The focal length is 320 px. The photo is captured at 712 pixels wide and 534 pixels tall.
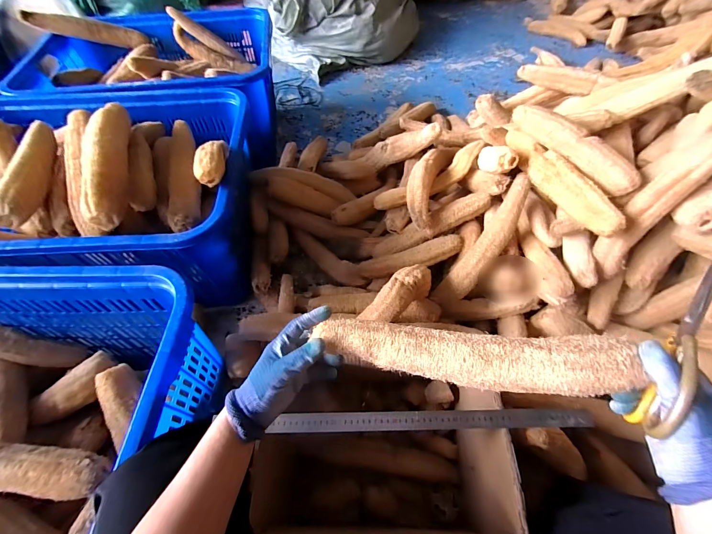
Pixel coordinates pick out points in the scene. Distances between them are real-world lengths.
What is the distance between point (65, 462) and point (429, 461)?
688 mm

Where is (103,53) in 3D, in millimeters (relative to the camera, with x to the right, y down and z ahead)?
(-1045, -885, 1307)

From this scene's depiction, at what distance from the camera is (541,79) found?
1059 millimetres

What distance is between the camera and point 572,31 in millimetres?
2023

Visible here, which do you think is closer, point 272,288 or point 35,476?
point 35,476

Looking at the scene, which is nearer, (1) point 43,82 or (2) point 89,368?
(2) point 89,368

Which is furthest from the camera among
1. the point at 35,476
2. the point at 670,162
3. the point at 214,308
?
the point at 214,308

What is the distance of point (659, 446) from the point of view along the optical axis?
29.6cm

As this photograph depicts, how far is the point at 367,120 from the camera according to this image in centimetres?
156.1

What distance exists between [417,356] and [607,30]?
2.656 m

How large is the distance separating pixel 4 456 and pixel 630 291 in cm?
131.5

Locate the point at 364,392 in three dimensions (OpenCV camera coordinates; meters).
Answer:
(0.021, 0.318, 0.802)

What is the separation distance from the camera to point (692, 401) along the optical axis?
276 millimetres

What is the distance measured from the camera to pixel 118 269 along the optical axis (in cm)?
59.8

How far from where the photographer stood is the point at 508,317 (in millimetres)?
846

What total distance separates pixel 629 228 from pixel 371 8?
169.2 centimetres

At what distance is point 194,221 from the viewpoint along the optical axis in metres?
0.699

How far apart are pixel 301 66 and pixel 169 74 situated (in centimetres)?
103.8

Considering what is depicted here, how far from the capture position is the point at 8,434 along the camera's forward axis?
2.057ft

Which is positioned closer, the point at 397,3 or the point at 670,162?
the point at 670,162

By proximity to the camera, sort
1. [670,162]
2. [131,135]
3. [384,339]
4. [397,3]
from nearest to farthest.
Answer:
[384,339] → [670,162] → [131,135] → [397,3]

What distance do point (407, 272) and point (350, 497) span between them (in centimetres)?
50.9

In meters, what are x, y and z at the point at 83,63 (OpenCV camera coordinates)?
(-1.089, -0.812, 1.262)
